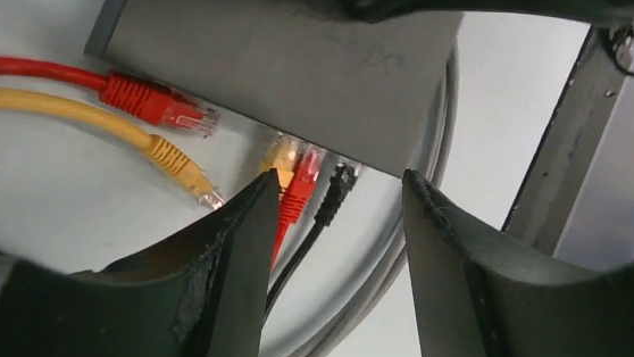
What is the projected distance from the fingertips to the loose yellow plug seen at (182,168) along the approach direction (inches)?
around 0.6 inches
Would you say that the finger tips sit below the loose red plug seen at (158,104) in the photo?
yes
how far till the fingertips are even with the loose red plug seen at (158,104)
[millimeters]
around 28 millimeters
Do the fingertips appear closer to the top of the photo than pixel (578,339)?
yes
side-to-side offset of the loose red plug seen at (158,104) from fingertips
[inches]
2.6 inches to the left
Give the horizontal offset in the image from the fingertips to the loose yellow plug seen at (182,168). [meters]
0.059 meters to the left
